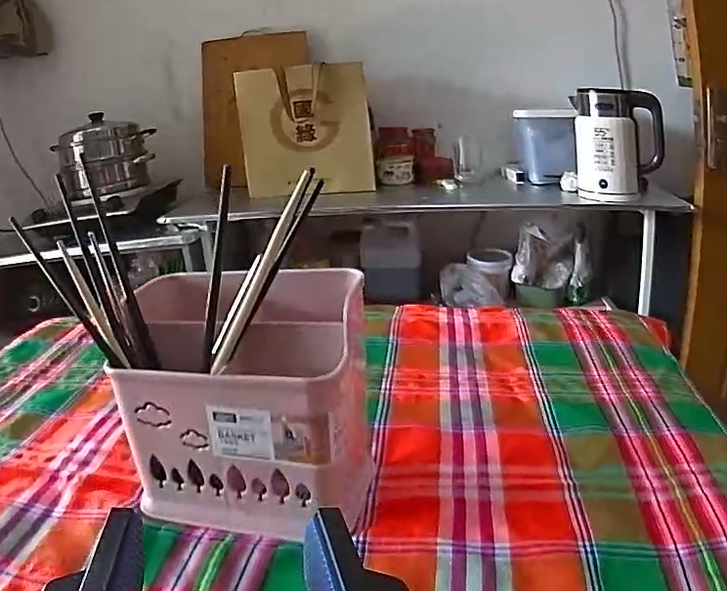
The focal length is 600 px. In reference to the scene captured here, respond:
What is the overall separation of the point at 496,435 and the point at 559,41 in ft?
4.770

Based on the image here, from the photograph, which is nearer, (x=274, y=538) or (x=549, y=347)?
(x=274, y=538)

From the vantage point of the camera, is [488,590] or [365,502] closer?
[488,590]

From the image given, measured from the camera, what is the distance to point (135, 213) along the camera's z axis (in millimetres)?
1376

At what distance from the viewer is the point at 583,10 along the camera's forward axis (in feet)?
4.941

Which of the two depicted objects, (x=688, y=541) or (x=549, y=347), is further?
(x=549, y=347)

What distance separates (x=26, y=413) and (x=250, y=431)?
0.307 meters

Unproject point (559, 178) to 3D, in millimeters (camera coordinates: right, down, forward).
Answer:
(499, -298, 1439)

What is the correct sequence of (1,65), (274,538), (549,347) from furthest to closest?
1. (1,65)
2. (549,347)
3. (274,538)

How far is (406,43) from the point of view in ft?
5.215

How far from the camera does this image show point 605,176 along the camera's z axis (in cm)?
121.1

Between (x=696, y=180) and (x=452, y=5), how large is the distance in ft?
2.586

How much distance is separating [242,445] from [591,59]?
1618 millimetres

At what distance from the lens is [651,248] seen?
4.060 ft

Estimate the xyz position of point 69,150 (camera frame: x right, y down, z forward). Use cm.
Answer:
(-74.0, -40.0, 140.7)

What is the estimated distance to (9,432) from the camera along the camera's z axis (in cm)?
46.3

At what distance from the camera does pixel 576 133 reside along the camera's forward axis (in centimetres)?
126.3

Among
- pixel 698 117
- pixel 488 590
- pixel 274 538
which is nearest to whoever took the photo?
pixel 488 590

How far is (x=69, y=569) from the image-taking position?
307mm

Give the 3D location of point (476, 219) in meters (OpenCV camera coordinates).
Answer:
(0.324, -0.217, 1.682)

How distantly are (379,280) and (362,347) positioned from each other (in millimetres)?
1289

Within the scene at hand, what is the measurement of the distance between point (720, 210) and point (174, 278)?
127.9 cm

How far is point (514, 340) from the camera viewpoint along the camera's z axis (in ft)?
2.002
